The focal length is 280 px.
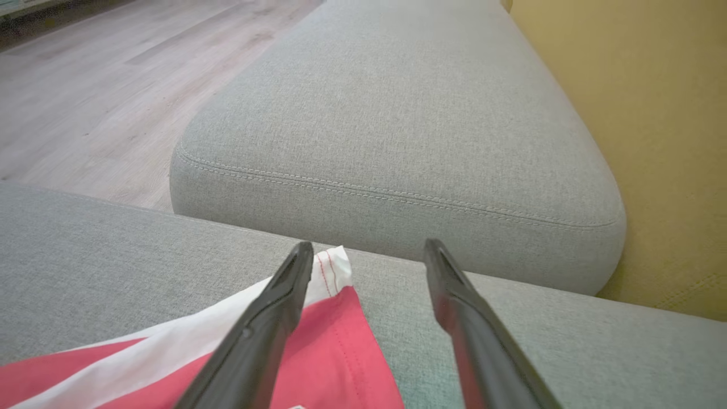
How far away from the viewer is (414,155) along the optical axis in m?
0.30

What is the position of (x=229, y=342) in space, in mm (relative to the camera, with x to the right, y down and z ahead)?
(-33, 28, 69)

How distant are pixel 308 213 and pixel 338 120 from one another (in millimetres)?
116

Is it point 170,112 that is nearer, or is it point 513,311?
point 513,311

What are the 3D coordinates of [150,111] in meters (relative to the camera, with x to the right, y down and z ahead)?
(-0.799, -0.436, 1.026)

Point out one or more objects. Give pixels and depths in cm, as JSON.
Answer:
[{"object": "yellow wall", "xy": [654, 113], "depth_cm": 33.5}]

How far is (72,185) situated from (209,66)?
0.84 m

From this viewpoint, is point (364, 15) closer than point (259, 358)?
No

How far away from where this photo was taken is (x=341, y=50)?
18.25 inches

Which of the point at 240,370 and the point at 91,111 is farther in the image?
the point at 91,111

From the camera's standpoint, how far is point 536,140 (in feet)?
1.08

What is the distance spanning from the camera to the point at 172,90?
1.14 m

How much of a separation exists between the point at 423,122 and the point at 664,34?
339mm

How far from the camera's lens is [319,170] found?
30.1cm

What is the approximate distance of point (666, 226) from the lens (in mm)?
297

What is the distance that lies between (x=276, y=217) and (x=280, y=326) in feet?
0.81

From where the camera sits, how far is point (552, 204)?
0.930ft

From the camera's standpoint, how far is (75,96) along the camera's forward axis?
3.604 feet
